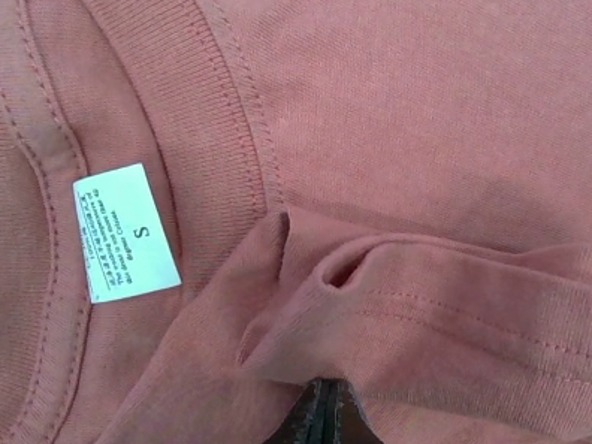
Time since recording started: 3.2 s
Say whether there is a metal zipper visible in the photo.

No, none is visible.

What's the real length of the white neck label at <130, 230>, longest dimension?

around 2.8 cm

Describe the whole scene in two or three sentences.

A dusty pink garment fills the view, with its curved neckline and a small white tag on the left. A folded part with a double-stitched edge lies across the lower right. The dark tip of what looks like a gripper shows at the bottom edge.

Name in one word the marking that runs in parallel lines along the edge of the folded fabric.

Stitching

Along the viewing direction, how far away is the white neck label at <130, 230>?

Roughly 12.9 cm from the viewpoint.

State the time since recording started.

3.2 s

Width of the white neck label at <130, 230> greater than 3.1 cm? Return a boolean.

false

